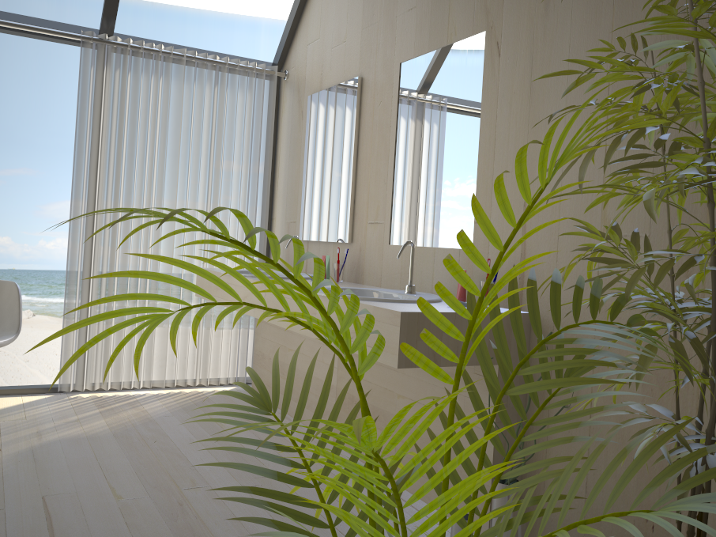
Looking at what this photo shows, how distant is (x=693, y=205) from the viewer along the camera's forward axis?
1.87 m

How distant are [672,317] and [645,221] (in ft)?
2.87

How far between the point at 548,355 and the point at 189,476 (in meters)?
2.29

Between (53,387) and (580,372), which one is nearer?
(580,372)

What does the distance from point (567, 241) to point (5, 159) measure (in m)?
13.1

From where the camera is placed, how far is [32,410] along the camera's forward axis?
3757 mm

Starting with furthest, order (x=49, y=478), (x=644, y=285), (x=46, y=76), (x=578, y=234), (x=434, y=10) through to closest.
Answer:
(x=46, y=76), (x=434, y=10), (x=49, y=478), (x=644, y=285), (x=578, y=234)

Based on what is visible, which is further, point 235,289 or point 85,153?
point 85,153

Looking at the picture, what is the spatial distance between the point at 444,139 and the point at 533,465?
7.12 feet

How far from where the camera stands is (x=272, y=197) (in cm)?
469

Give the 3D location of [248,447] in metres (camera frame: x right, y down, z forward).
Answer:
(-0.51, 0.83, 3.31)

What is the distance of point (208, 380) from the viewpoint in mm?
4439

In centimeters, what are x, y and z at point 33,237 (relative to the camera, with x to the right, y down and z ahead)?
(-612, -59, 1335)

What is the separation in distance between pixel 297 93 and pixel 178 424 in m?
2.11

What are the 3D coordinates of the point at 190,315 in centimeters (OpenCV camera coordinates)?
(-104, 29, 436)

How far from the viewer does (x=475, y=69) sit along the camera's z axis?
276cm

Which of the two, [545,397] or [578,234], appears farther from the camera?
[545,397]

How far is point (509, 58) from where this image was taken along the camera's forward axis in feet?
8.43

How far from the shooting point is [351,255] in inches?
144

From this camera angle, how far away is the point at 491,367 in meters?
0.93

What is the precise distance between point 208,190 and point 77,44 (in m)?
1.13

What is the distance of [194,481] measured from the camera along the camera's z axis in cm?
282

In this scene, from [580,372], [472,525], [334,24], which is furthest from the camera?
[334,24]
